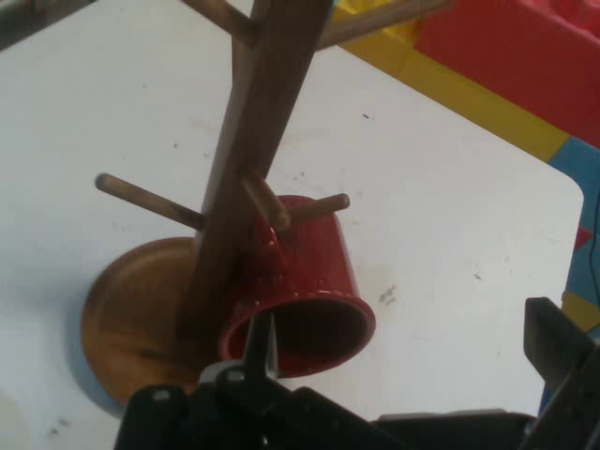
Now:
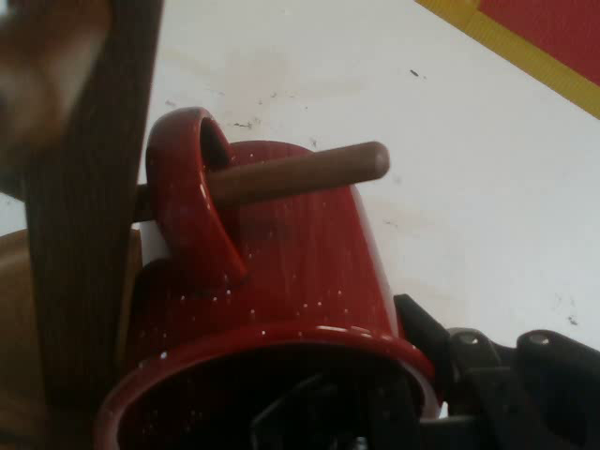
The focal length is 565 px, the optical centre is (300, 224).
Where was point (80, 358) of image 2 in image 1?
[206, 302]
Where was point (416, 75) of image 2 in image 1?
[367, 118]
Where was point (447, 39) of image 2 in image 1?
[388, 87]
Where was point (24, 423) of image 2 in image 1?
[164, 348]
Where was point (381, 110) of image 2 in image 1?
[344, 145]
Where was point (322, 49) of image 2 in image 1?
[300, 104]
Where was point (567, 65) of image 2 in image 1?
[487, 86]
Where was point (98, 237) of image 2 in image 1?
[232, 240]
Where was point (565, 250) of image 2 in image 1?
[473, 232]
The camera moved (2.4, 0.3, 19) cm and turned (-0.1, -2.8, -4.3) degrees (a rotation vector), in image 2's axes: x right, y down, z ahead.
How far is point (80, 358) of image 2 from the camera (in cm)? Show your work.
In image 1: (206, 302)
Lens distortion: small
Without the rotation = (206, 302) rotated by (0.1, 2.8, 4.3) degrees = (229, 294)
Shift in x = 229 − 80 = 149 px
Pixels from centre = 229 − 300 = -71 px
Depth = (focal length × move right − pixels from centre × move ahead) ÷ shift = (565 × 2.4 − (-71) × 19) ÷ 149 = (1356 − (-1349)) ÷ 149 = 2705 ÷ 149 = 18.2 cm
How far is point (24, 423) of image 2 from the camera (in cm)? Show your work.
In image 1: (164, 348)
Lens distortion: small
Without the rotation = (164, 348) rotated by (0.1, 2.8, 4.3) degrees = (184, 336)
Shift in x = 184 − 24 = 160 px
Pixels from centre = 184 − 300 = -116 px
Depth = (focal length × move right − pixels from centre × move ahead) ÷ shift = (565 × 2.4 − (-116) × 19) ÷ 160 = (1356 − (-2204)) ÷ 160 = 3560 ÷ 160 = 22.2 cm
